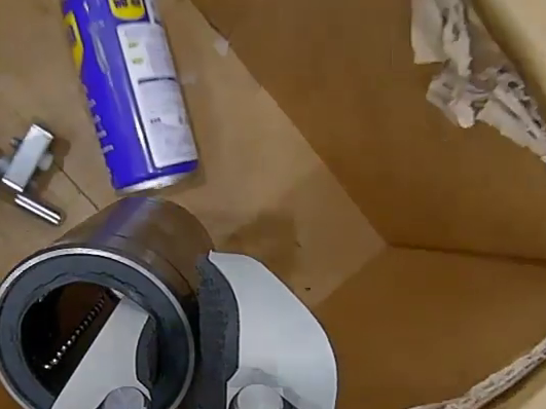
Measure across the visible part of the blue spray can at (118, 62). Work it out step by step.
Actual size ≈ 4.4 cm
Edge pixels: (78, 74), (170, 47)
Size in pixels = √((170 − 78)² + (74 − 47)²) = 96 px
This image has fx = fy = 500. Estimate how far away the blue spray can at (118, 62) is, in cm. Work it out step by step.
Distance from the camera = focal length × actual size ÷ size in pixels = 500 × 4.4 ÷ 96 = 22.9 cm
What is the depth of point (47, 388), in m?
0.124
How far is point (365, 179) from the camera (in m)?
0.247
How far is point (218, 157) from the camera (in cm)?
27.2
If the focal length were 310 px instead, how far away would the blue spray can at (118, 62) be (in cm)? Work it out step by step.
Distance from the camera = focal length × actual size ÷ size in pixels = 310 × 4.4 ÷ 96 = 14.2 cm
